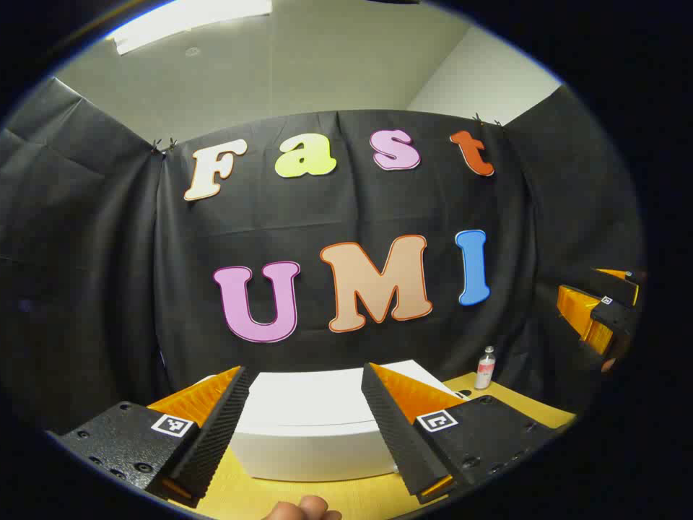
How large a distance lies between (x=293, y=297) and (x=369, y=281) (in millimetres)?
236

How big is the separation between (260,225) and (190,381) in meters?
0.70

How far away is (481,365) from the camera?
1.965 ft

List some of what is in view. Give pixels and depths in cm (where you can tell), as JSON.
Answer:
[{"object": "yellow worktop", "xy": [528, 404]}, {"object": "white microwave oven", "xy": [312, 426], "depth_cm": 25.2}]

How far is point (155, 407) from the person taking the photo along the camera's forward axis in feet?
0.19

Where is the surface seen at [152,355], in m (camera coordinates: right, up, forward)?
(-0.680, -0.403, 0.544)

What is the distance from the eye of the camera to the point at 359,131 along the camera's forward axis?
76.6cm

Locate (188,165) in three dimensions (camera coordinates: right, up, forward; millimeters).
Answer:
(-617, 454, 699)

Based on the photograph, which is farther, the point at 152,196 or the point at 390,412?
the point at 152,196

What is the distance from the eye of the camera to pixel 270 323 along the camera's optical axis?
2.151ft

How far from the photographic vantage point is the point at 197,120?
0.84 m

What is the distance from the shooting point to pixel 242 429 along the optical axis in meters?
0.23

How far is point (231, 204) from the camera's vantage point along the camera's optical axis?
2.286 ft

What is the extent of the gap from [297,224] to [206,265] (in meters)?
0.34

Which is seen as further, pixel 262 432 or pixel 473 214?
pixel 473 214

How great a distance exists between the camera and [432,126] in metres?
0.81

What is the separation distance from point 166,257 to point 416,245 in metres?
0.86

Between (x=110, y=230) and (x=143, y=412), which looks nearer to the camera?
(x=143, y=412)
